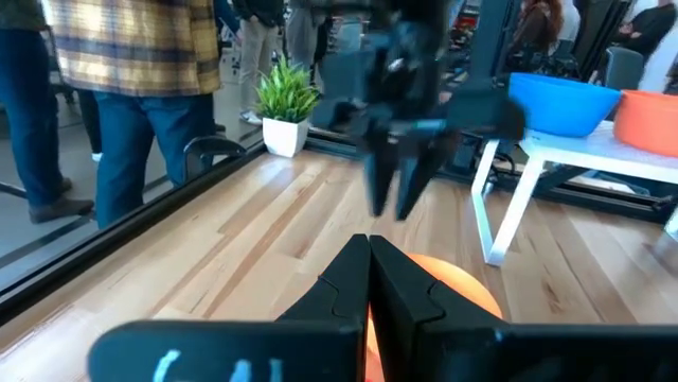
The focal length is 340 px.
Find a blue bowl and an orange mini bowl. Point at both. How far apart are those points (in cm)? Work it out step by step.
Blue bowl: at (568, 105), depth ≈ 38.2 cm
Orange mini bowl: at (646, 118), depth ≈ 36.8 cm
Offset across the image ≈ 7.9 cm
Depth offset = 38.2 - 36.8 = 1.4 cm
Straight-line distance = √(offset across the image² + depth offset²) = √(7.9² + 1.4²) = 8.0 cm
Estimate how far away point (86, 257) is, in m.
0.334
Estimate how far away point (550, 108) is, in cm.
38.9
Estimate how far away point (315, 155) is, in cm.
68.3
